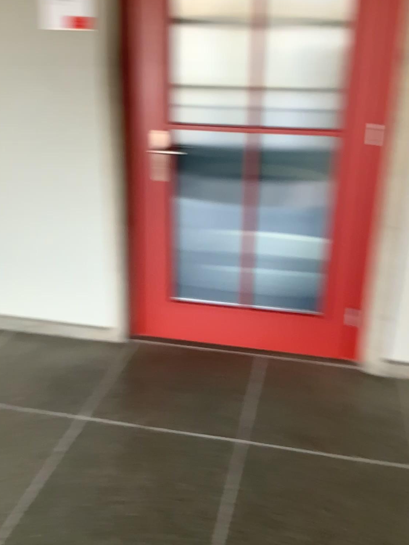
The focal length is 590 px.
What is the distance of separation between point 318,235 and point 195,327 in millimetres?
1159

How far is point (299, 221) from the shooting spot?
373 centimetres

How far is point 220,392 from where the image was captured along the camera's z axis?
2625 millimetres

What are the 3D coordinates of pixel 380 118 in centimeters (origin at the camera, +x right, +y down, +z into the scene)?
(75, -66, 247)

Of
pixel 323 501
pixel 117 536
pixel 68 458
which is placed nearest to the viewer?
pixel 117 536

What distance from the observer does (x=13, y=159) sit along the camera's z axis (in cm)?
286

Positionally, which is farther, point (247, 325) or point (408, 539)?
point (247, 325)

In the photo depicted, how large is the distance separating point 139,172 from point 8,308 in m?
1.08

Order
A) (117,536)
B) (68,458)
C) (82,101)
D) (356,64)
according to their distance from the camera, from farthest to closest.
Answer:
(82,101), (356,64), (68,458), (117,536)

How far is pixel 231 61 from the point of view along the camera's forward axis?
8.32 ft

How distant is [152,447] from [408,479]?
3.12 feet

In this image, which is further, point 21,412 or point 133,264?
point 133,264

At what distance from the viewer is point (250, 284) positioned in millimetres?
3680

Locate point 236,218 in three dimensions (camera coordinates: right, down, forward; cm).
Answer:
(22, -36, 389)

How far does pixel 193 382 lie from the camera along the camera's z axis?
271 cm

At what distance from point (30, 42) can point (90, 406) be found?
5.39 feet

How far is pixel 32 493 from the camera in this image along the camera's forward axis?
2.02m

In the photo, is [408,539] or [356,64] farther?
[356,64]

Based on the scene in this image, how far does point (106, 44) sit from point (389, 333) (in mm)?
1827

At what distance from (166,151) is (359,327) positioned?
49.7 inches

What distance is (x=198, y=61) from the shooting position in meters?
2.56

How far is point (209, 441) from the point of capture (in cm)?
230

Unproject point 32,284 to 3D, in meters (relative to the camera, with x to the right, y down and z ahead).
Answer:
(-0.90, 0.06, 3.10)
